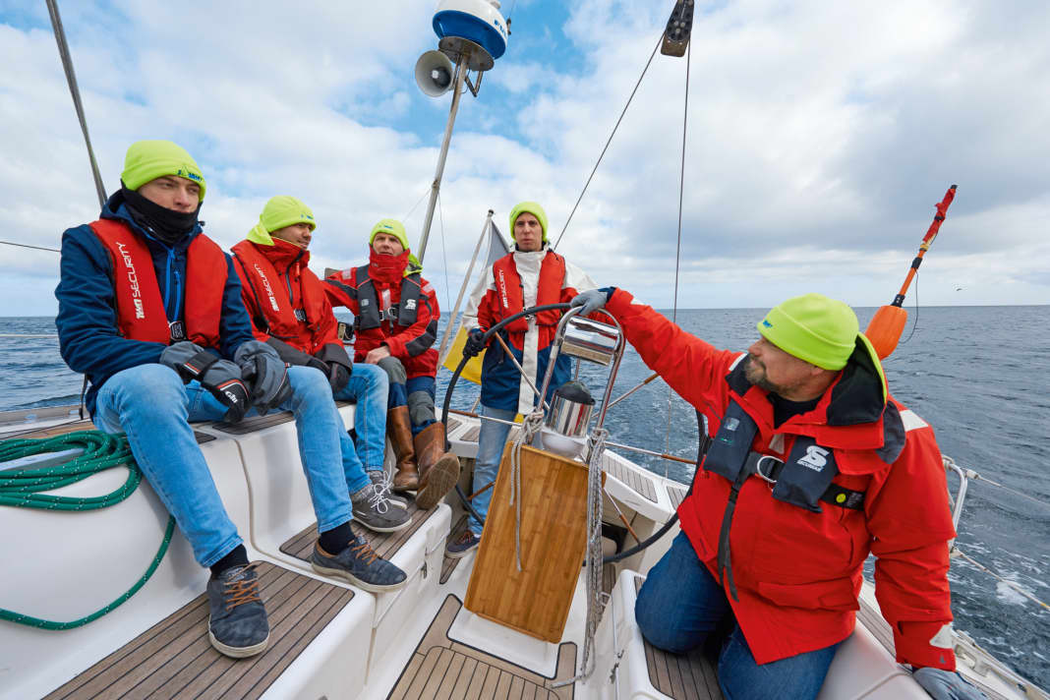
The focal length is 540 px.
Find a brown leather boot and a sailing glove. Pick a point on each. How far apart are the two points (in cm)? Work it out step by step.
Brown leather boot: at (434, 466), depth ≈ 169.4 cm
Sailing glove: at (210, 376), depth ≈ 122.0 cm
Difference across the image ≈ 52.4 cm
Depth difference = 169.4 − 122.0 = 47.4 cm
Total distance = √(difference across the image² + depth difference²) = √(52.4² + 47.4²) = 70.7 cm
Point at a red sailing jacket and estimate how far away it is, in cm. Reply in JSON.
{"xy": [798, 539], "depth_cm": 114.0}
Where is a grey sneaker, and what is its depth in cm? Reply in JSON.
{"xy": [359, 566], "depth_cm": 130.4}
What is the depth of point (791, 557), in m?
1.154
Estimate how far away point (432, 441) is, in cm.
198.9
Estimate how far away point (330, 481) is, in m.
1.348
